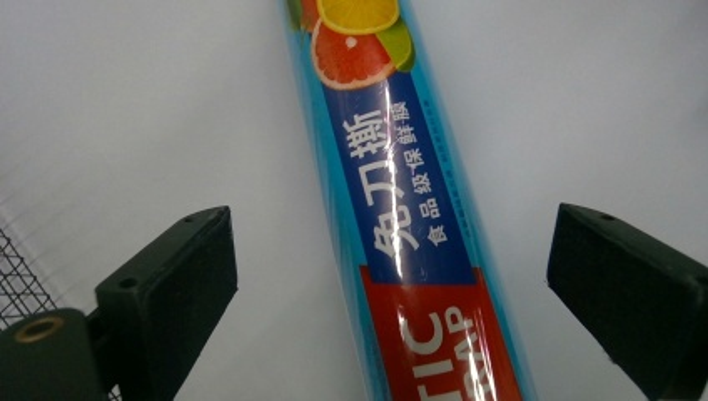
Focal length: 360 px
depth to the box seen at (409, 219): 11.7 centimeters.
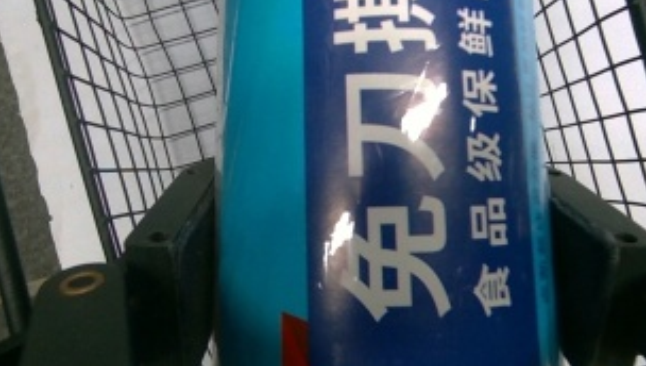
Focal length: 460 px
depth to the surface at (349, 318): 6.2 centimeters.
